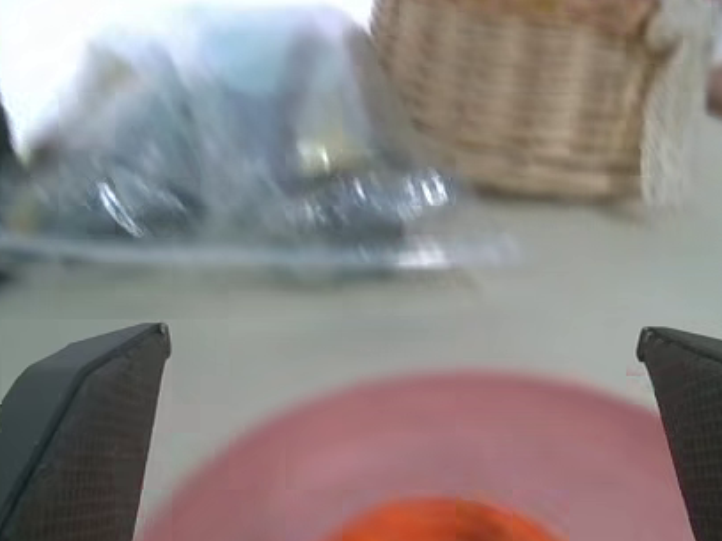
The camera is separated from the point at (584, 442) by 8.7 inches.
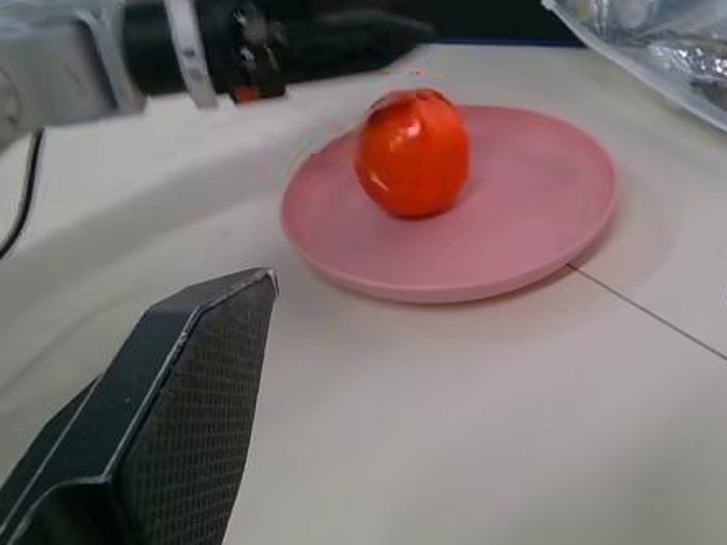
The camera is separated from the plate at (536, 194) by 15.7 inches.
